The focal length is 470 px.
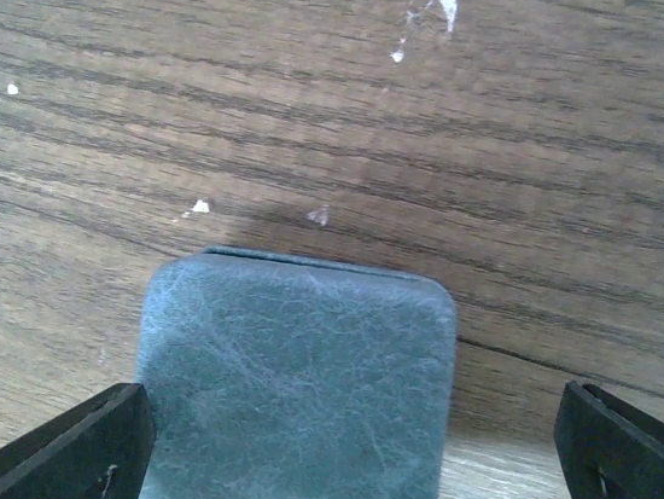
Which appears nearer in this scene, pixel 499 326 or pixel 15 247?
pixel 499 326

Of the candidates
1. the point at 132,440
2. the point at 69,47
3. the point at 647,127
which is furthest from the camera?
the point at 69,47

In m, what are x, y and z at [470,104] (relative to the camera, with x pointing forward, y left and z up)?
(0.121, -0.036, 0.038)

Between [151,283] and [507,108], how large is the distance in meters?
0.10

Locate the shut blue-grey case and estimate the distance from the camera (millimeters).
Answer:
(295,365), 96 millimeters

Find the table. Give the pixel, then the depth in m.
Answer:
(506, 135), 0.120 m

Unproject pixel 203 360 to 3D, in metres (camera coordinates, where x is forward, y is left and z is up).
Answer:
(0.099, 0.027, -0.023)

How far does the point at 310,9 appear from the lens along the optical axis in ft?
0.42

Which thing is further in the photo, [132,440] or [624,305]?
[624,305]

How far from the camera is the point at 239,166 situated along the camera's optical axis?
131 mm

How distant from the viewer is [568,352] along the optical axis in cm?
11.8

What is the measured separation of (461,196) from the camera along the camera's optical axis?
0.399 feet

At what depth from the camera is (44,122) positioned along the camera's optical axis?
140 mm

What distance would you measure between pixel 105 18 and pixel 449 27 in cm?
9.8

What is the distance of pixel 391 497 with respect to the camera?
0.09 metres

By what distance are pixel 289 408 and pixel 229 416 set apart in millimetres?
13

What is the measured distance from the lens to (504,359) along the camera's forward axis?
0.396ft

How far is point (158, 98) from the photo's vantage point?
13.4cm

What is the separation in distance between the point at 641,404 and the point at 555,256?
4.3 centimetres
